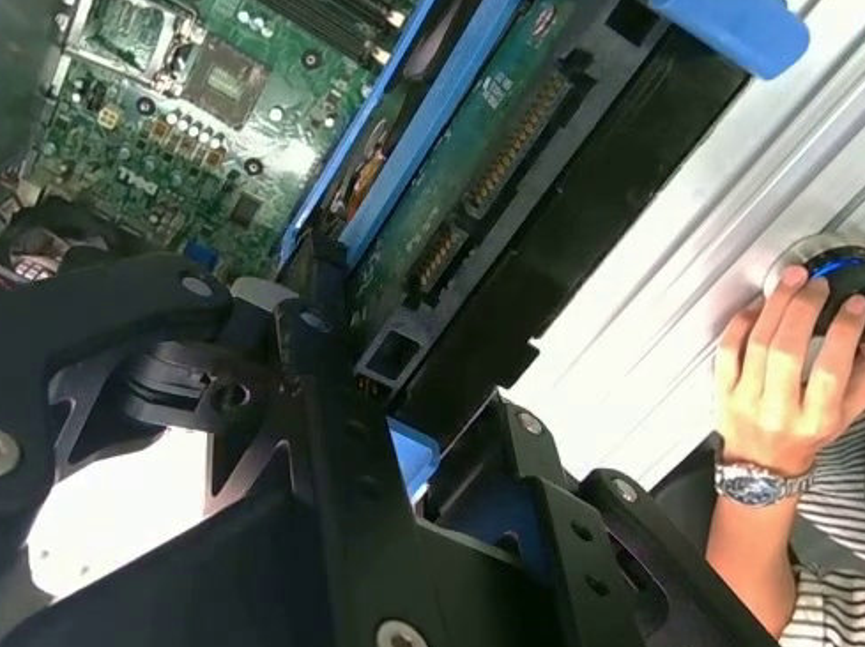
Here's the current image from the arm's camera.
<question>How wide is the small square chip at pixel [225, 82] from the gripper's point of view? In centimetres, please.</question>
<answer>4.1cm</answer>
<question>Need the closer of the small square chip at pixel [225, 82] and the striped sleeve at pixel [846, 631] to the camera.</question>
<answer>The small square chip</answer>
